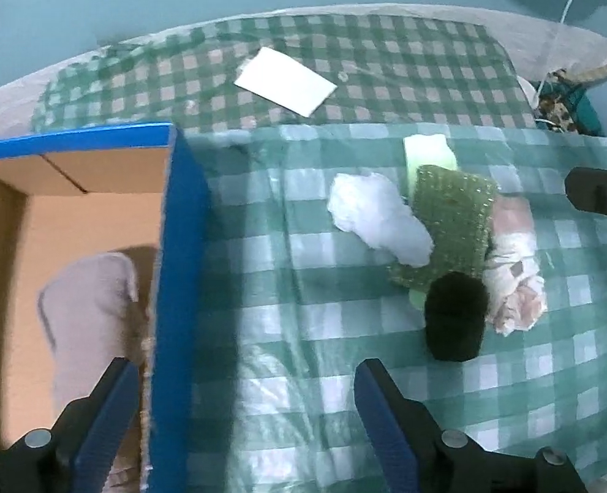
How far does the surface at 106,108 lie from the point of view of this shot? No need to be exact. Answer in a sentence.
The estimated depth of the surface at 106,108 from the camera is 734 mm.
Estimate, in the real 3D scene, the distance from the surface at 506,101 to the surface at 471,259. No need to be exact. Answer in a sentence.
The actual distance between the surface at 506,101 and the surface at 471,259 is close to 681 mm.
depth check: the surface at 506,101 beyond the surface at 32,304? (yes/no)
Yes
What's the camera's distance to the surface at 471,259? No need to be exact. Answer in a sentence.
Judging by eye, the surface at 471,259 is 290 mm from the camera.
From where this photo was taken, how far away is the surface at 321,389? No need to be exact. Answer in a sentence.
In this image, the depth of the surface at 321,389 is roughly 283 mm.
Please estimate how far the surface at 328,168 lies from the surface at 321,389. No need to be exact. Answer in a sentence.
The distance from the surface at 328,168 to the surface at 321,389 is 190 mm.
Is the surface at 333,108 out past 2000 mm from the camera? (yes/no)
No
